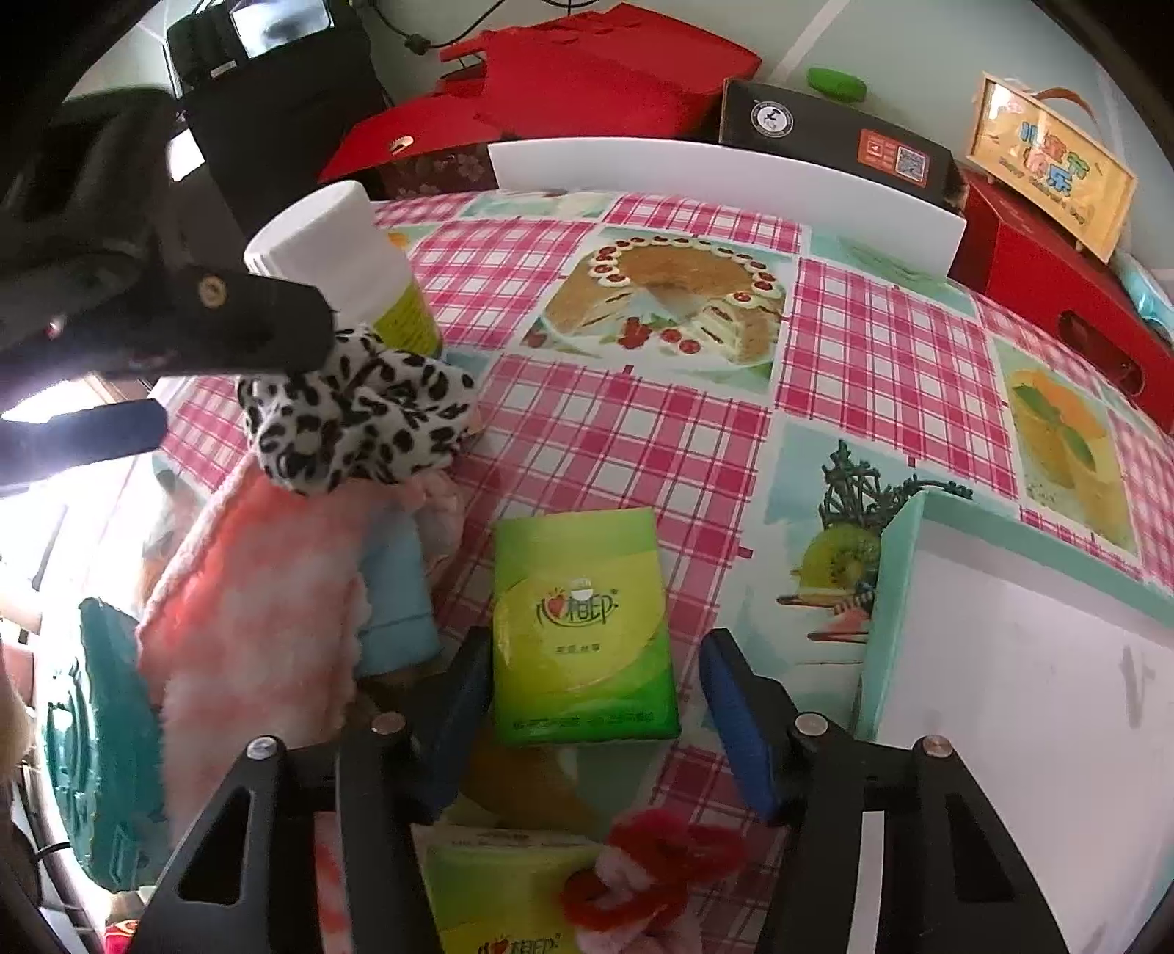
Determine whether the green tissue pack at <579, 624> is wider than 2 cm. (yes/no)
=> Yes.
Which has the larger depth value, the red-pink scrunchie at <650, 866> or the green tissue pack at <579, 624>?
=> The green tissue pack is the farther one.
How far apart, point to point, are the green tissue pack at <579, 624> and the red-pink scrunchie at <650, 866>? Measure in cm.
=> approx 6.3 cm
